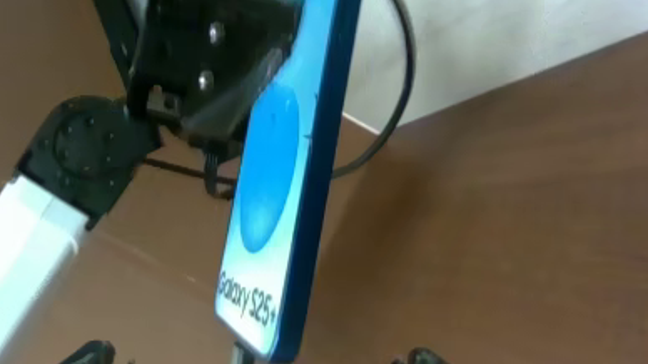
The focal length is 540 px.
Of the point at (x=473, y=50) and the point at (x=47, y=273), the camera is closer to the point at (x=47, y=273).
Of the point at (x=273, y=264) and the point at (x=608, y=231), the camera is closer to the point at (x=273, y=264).
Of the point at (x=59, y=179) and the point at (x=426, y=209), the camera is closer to the point at (x=59, y=179).
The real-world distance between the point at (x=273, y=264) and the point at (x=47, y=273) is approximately 22.0cm.
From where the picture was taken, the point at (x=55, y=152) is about 30.8cm away.
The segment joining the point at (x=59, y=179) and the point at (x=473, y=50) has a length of 54.2cm.
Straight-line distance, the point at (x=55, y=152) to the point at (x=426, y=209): 54.0cm.
